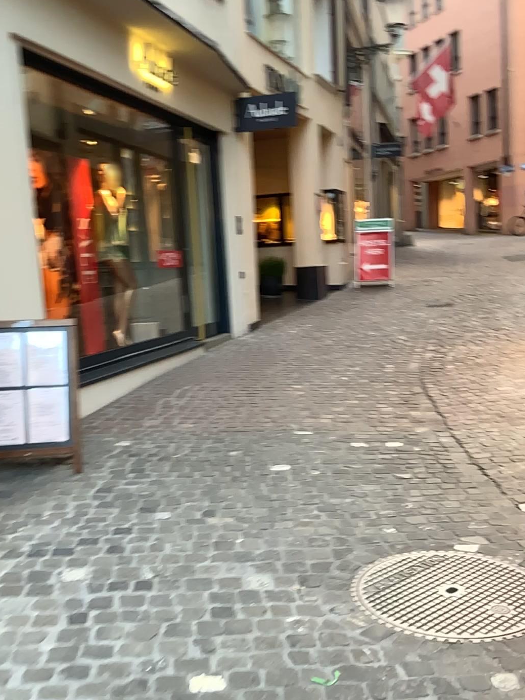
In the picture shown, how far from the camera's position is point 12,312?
497 centimetres

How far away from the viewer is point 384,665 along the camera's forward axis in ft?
8.17

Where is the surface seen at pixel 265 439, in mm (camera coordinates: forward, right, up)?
(4937, 18, -540)

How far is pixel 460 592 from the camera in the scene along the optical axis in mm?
2950

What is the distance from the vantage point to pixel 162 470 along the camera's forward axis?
443 cm

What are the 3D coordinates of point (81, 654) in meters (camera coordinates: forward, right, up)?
(2.59, -0.57, -0.97)

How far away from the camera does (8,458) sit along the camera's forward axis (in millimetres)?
4466

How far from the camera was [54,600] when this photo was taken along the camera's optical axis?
296 cm

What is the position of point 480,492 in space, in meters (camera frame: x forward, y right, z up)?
(3.99, 1.06, -0.70)

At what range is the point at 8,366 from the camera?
4388 millimetres

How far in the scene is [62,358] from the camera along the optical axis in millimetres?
4506

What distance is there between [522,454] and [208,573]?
7.09ft

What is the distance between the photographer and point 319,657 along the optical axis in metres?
2.55

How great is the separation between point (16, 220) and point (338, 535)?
9.21ft
